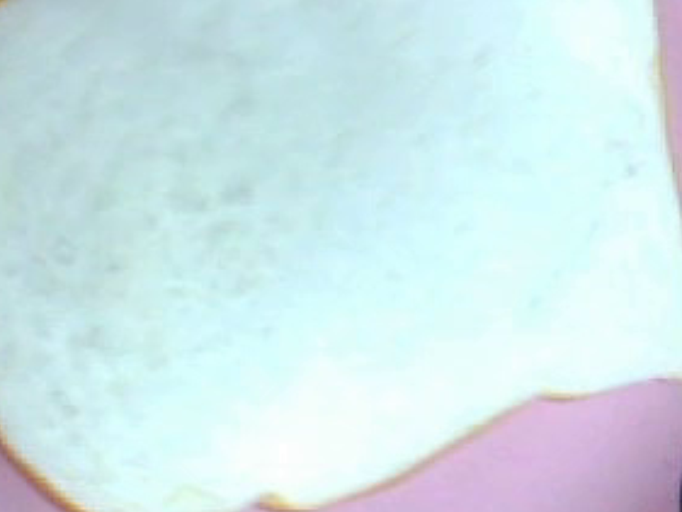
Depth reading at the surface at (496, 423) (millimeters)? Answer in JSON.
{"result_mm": 238}
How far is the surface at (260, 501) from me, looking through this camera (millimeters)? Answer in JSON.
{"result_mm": 203}
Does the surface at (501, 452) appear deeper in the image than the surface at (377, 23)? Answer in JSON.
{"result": true}
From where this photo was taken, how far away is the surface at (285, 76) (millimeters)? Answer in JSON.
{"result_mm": 178}
